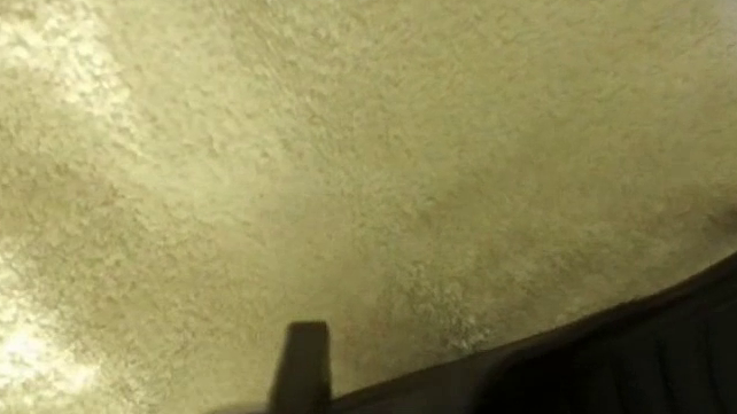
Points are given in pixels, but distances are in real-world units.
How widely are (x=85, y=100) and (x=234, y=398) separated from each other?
4.31 inches

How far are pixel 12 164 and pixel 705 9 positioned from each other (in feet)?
0.682

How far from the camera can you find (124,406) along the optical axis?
0.291 meters

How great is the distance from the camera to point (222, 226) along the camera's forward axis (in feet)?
0.877

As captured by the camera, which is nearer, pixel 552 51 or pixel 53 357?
pixel 552 51

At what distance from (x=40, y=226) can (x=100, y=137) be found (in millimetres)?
37

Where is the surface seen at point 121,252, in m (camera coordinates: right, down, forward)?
(-0.079, 0.015, 0.273)

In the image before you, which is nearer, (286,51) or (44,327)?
(286,51)

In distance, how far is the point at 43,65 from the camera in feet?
0.833

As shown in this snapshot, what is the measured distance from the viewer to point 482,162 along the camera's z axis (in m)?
0.253

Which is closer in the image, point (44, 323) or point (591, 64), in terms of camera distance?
point (591, 64)

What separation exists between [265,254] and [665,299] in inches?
4.82

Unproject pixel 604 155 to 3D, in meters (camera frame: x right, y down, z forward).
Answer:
(0.070, -0.015, 0.250)

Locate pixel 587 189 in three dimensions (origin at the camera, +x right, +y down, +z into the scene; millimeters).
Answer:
(67, -5, 255)

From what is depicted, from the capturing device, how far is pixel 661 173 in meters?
0.251

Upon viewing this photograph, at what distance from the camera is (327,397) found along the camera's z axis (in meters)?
0.140

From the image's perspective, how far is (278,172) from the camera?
25.9 centimetres

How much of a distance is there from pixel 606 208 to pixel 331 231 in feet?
0.280

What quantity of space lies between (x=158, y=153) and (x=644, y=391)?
16.2cm

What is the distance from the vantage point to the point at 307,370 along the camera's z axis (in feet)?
0.446

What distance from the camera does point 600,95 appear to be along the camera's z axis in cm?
24.3
